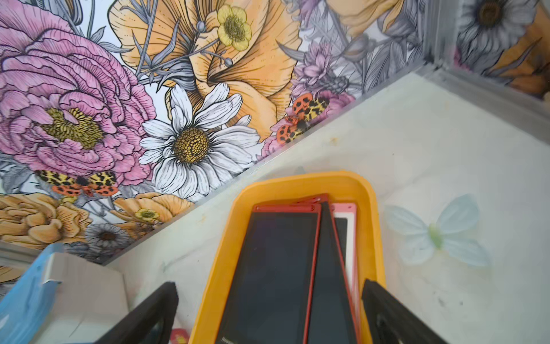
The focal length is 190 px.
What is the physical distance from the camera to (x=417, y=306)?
232 mm

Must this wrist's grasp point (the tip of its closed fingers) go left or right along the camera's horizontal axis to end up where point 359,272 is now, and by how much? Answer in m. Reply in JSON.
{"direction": "right", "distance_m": 0.123}

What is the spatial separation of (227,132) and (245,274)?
0.985 feet

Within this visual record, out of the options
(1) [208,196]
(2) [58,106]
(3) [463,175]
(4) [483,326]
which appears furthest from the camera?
(1) [208,196]

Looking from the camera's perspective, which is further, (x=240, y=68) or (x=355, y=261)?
(x=240, y=68)

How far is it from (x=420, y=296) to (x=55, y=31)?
0.626 m

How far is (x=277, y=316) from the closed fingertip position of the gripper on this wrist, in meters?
0.225

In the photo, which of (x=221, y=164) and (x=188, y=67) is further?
(x=221, y=164)

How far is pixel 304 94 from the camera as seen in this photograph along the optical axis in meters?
0.447

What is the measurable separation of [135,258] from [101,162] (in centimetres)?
29.0

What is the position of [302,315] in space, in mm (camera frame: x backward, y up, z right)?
(-262, -171, 43)

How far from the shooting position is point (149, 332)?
0.074 m

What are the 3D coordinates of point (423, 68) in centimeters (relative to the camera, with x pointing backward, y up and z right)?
(-41.7, 22.6, 33.3)

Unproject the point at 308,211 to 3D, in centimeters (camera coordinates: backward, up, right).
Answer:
(-33.4, -5.1, 6.7)

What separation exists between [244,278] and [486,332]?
30.4 centimetres

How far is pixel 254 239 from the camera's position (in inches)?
14.51

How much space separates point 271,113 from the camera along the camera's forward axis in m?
0.461

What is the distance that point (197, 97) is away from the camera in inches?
15.93

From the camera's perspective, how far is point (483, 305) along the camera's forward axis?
0.679 feet

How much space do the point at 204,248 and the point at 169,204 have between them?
0.725ft

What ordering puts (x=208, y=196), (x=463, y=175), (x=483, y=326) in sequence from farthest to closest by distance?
(x=208, y=196) > (x=463, y=175) > (x=483, y=326)

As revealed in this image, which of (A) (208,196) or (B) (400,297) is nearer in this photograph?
(B) (400,297)

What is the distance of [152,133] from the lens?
0.436 metres

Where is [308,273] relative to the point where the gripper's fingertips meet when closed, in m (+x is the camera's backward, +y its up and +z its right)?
(-0.190, -0.079, 0.057)

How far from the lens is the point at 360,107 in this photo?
0.429 metres

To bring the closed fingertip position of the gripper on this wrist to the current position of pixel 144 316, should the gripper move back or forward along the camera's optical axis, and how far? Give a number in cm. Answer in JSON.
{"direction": "back", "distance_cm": 2.5}

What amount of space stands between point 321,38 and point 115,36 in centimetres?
36.3
